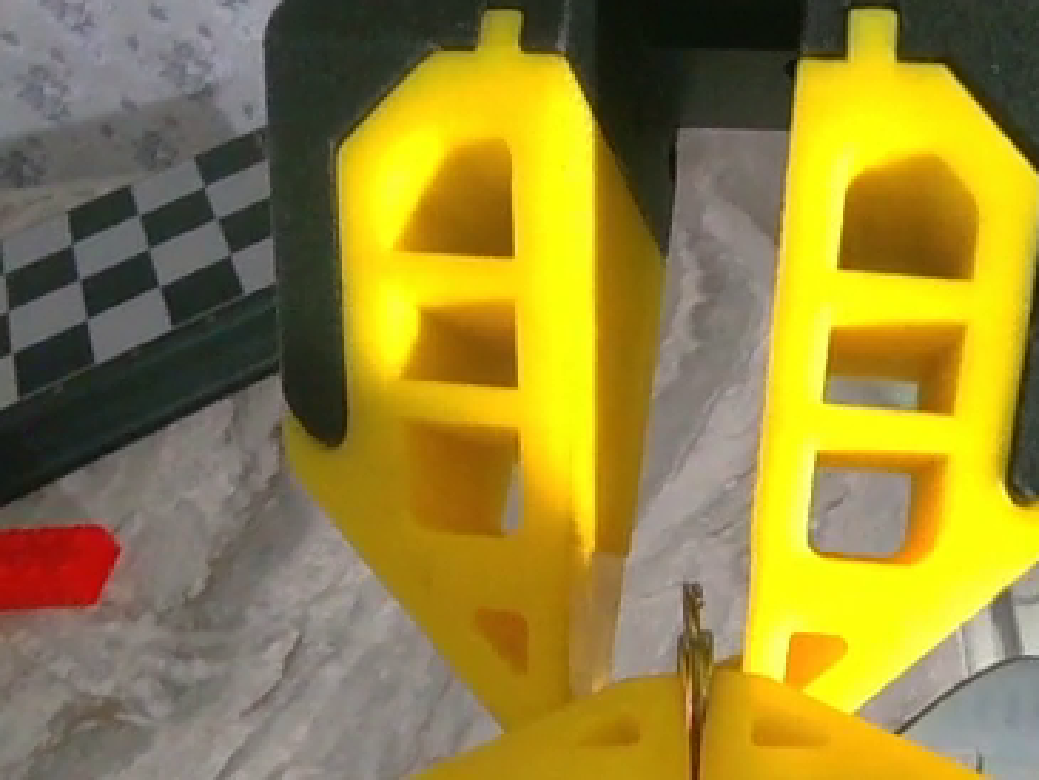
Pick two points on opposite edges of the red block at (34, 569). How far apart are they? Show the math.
Actual size: about 3.4 cm
Edge pixels: (31, 531), (37, 608)
Size in pixels = sqrt((37 - 31)^2 + (608 - 531)^2) = 77 px
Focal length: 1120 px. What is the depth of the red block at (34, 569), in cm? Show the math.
Depth = focal length * actual size / size in pixels = 1120 * 3.4 / 77 = 49.5 cm
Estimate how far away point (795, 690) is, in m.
0.086
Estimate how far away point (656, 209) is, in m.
0.136
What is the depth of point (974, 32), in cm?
8.6
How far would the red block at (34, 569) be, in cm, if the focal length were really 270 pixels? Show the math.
Depth = focal length * actual size / size in pixels = 270 * 3.4 / 77 = 11.9 cm
